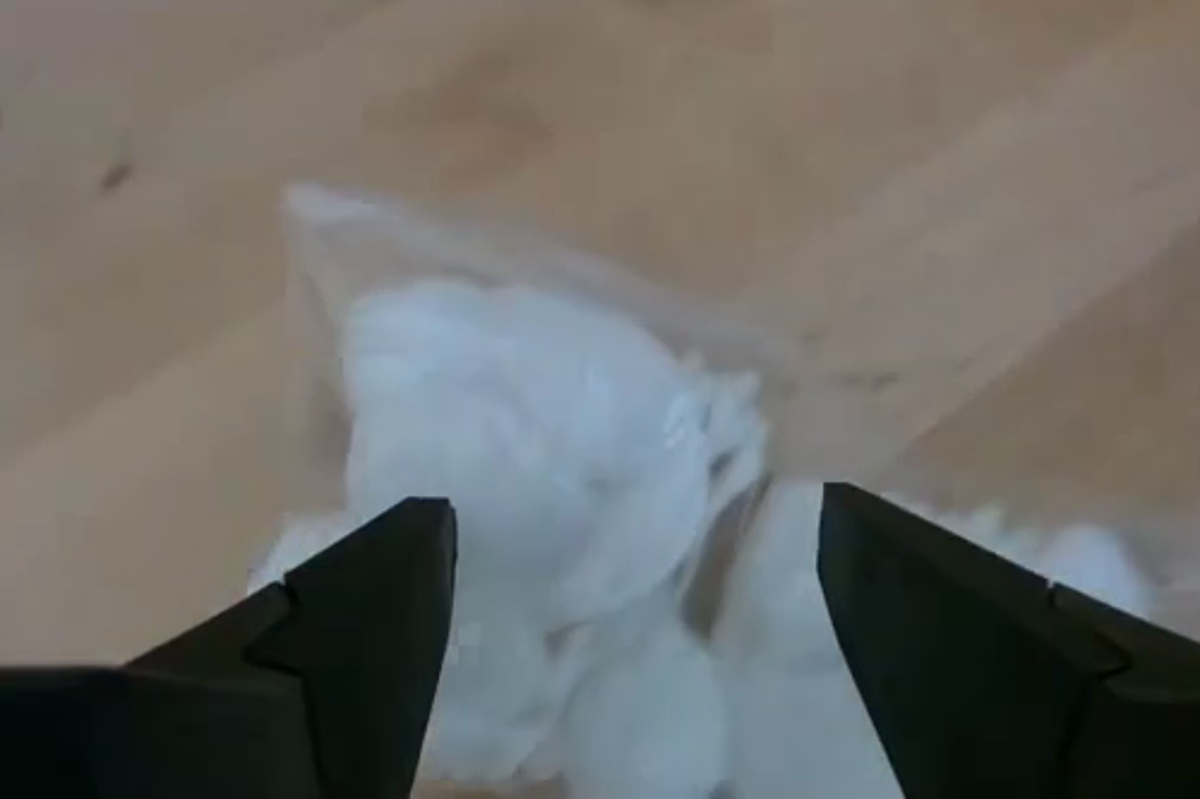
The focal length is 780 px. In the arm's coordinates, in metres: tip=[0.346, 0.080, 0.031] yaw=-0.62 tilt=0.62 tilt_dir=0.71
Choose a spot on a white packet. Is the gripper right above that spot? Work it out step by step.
White packet: pixel (579, 538)
Where the gripper would land: (603, 519)
Gap right in the image ≈ -0.004 m
Gap up in the image ≈ -0.003 m
Image right, in the arm's axes = (cos(yaw), sin(yaw)) = (cos(-0.62), sin(-0.62)) = (0.814, -0.581)
Image up, in the arm's axes = (-sin(yaw), cos(yaw)) = (0.581, 0.814)
Move = gap right × image right + gap up × image up = -0.004 × (0.814, -0.581) + (-0.003) × (0.581, 0.814) = (-0.005, 0.000) m
Target = tip + move = (0.346, 0.080) + (-0.005, 0.000) = (0.341, 0.080) m
Length of the move = √((-0.005)² + 0.000²) = 0.005 m
Lined up (within 0.02 m)? 0.005 < 0.02, so yes
